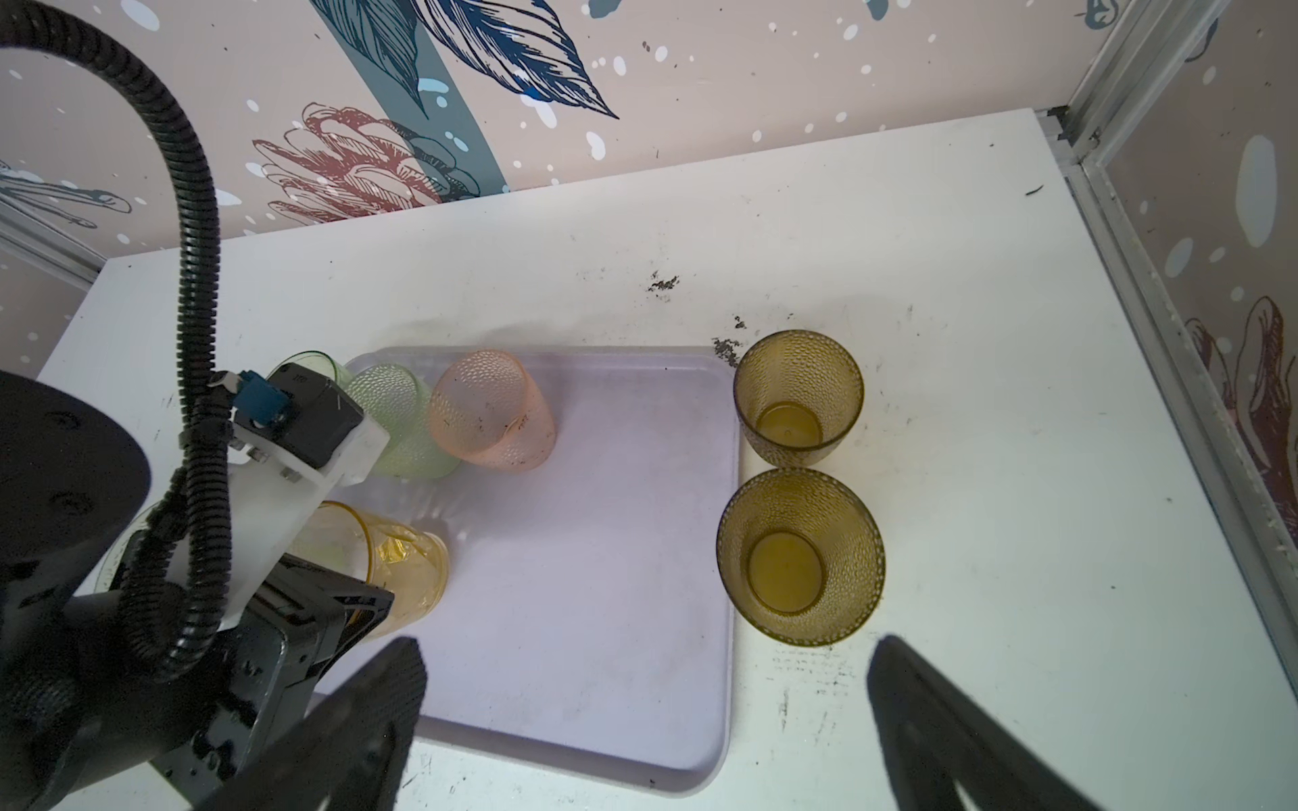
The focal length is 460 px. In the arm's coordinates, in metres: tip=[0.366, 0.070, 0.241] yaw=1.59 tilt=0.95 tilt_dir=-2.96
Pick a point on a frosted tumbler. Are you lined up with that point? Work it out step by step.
Frosted tumbler: at (416, 576)
Going straight down, the gripper lands at: (722, 647)
Offset right in the image ≈ -0.196 m
Offset up in the image ≈ 0.042 m
Image right, in the arm's axes = (cos(yaw), sin(yaw)) = (cos(1.59), sin(1.59)) = (-0.019, 1.000)
Image up, in the arm's axes = (-sin(yaw), cos(yaw)) = (-1.000, -0.019)
Move = offset right * image right + offset up * image up = -0.196 * (-0.019, 1.000) + 0.042 * (-1.000, -0.019) = (-0.038, -0.197) m
New position = tip + move = (0.366, 0.070) + (-0.038, -0.197) = (0.328, -0.127) m
Length of the move = sqrt((-0.038)^2 + (-0.197)^2) = 0.201 m
Lined up (within 0.02 m)? 0.201 >= 0.02, so no
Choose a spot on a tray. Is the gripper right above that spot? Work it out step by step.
Tray: at (574, 634)
Going straight down, the gripper lands at: (722, 647)
Offset right in the image ≈ -0.100 m
Offset up in the image ≈ 0.008 m
Image right, in the arm's axes = (cos(yaw), sin(yaw)) = (cos(1.59), sin(1.59)) = (-0.019, 1.000)
Image up, in the arm's axes = (-sin(yaw), cos(yaw)) = (-1.000, -0.019)
Move = offset right * image right + offset up * image up = -0.100 * (-0.019, 1.000) + 0.008 * (-1.000, -0.019) = (-0.006, -0.100) m
New position = tip + move = (0.366, 0.070) + (-0.006, -0.100) = (0.360, -0.030) m
Length of the move = sqrt((-0.006)^2 + (-0.100)^2) = 0.100 m
Lined up (within 0.02 m)? 0.100 >= 0.02, so no
